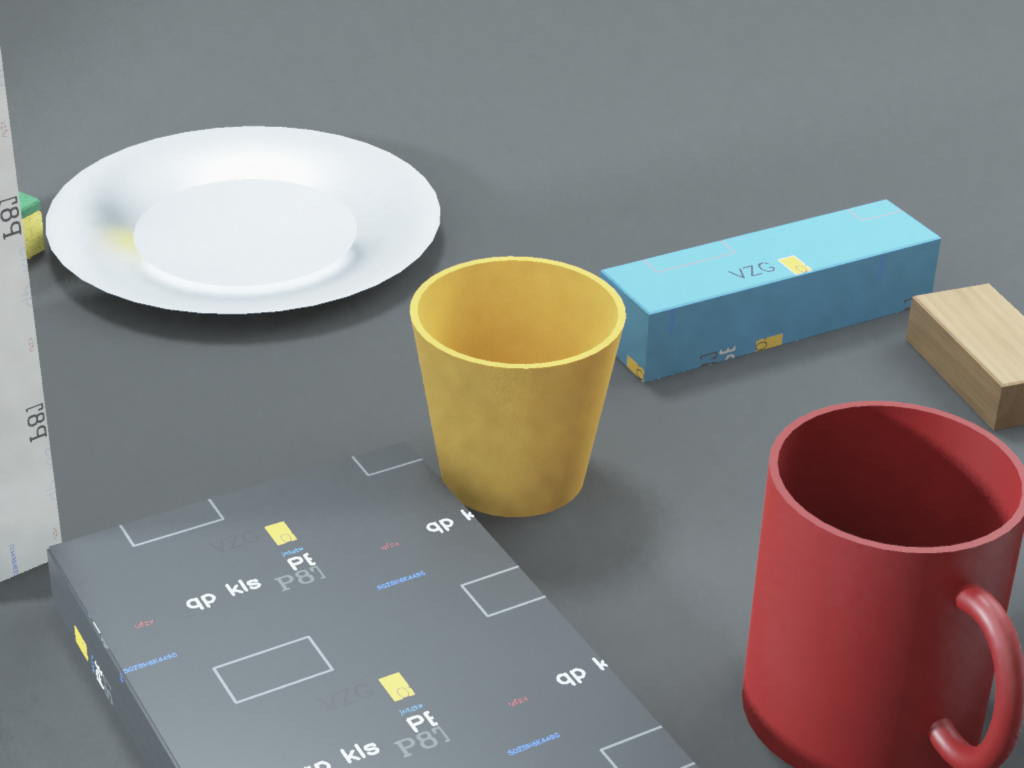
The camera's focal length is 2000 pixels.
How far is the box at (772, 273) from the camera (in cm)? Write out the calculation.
Actual span ≈ 5.8 cm
Endpoints: (762, 231), (789, 342)
Apparent span = sqrt((789 - 762)^2 + (342 - 231)^2) = 114 px
Distance = focal length * actual span / apparent span = 2000 * 5.8 / 114 = 101.8 cm
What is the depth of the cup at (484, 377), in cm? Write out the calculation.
Actual span ≈ 7.9 cm
Endpoints: (419, 361), (602, 407)
Apparent span = sqrt((602 - 419)^2 + (407 - 361)^2) = 189 px
Distance = focal length * actual span / apparent span = 2000 * 7.9 / 189 = 83.6 cm
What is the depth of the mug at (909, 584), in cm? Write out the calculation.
Actual span ≈ 9.0 cm
Endpoints: (755, 584), (1012, 584)
Apparent span = 1012 - 755 = 257 px
Distance = focal length * actual span / apparent span = 2000 * 9.0 / 257 = 70.0 cm
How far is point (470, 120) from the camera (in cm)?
117.7
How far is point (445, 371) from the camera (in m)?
0.813
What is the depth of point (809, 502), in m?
0.752
